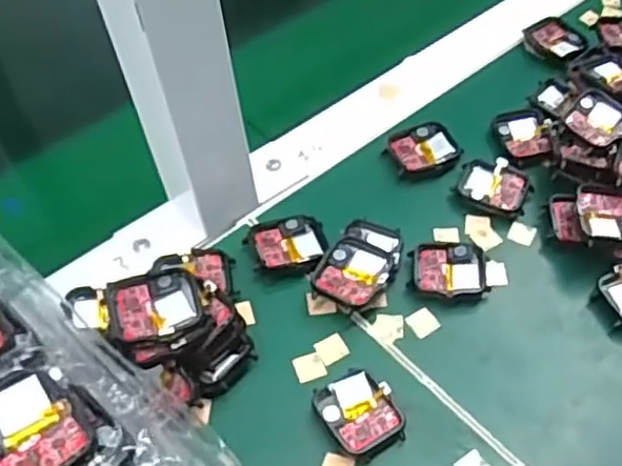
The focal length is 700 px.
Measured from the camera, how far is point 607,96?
0.45 meters

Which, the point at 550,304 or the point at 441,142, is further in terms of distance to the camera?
the point at 441,142

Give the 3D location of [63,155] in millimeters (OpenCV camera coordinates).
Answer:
(-270, -81, 870)

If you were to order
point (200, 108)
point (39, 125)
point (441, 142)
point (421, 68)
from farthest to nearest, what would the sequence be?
point (39, 125) > point (421, 68) > point (441, 142) > point (200, 108)

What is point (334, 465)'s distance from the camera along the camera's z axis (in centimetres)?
34.9

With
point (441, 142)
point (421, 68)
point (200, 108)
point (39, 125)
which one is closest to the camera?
point (200, 108)

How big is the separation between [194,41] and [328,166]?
0.14 meters

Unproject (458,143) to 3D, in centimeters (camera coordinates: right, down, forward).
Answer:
(10.1, -5.8, 47.2)

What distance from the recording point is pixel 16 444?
25.5 cm

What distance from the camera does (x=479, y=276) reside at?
1.335ft

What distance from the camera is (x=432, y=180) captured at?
462mm

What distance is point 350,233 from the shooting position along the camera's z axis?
42.6 centimetres

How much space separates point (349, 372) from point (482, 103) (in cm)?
23.0

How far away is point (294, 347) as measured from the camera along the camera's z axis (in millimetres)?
394

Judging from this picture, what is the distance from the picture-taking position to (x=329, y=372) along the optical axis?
0.38 metres

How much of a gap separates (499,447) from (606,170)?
0.611ft

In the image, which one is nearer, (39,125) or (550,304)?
(550,304)

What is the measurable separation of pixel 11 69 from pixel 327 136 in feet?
1.51

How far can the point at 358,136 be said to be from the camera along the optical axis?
48.6 cm

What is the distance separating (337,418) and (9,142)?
0.63 meters

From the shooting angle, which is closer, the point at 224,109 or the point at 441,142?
the point at 224,109

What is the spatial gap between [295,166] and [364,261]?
95mm

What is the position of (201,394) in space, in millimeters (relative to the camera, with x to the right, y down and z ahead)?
(-54, 84, 365)
